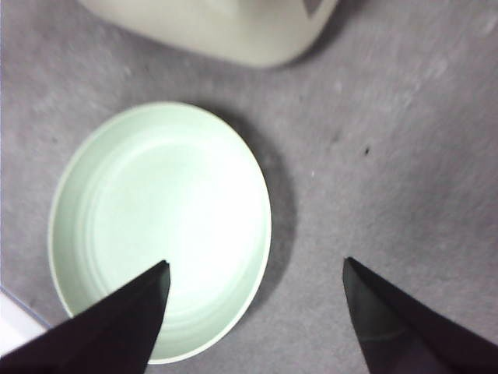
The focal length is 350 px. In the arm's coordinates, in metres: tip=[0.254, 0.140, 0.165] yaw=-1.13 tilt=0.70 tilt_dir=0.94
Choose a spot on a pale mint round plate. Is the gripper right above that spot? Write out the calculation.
Pale mint round plate: at (102, 179)
Where the gripper would land: (328, 269)
Gap right in the image ≈ -0.190 m
Gap up in the image ≈ 0.075 m
Image right, in the arm's axes = (cos(yaw), sin(yaw)) = (cos(-1.13), sin(-1.13)) = (0.427, -0.904)
Image up, in the arm's axes = (-sin(yaw), cos(yaw)) = (0.904, 0.427)
Move = gap right · image right + gap up · image up = -0.190 · (0.427, -0.904) + 0.075 · (0.904, 0.427) = (-0.013, 0.204) m
New position = tip + move = (0.254, 0.140) + (-0.013, 0.204) = (0.241, 0.344) m
Distance to move = √((-0.013)² + 0.204²) = 0.204 m
Lined up (within 0.02 m)? 0.204 ≥ 0.02, so no
